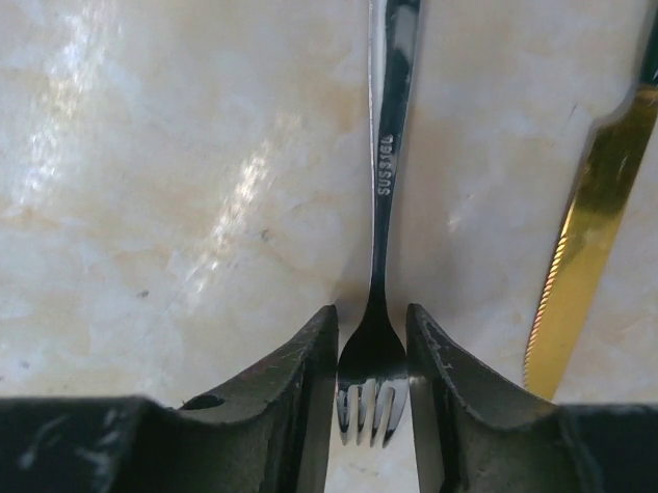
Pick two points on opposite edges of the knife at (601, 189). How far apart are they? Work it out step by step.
Physical span ≈ 1.6 cm
Endpoints: (578, 180), (627, 199)
Span in the image = √((627 − 578)² + (199 − 180)²) = 53 px
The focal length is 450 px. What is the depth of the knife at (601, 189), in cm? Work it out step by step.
Depth = focal length × physical span ÷ span in the image = 450 × 1.6 ÷ 53 = 13.6 cm
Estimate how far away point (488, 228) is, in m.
0.141
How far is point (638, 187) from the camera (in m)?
0.137
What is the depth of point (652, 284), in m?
0.149
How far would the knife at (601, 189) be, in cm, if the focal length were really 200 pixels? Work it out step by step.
Depth = focal length × physical span ÷ span in the image = 200 × 1.6 ÷ 53 = 6.0 cm
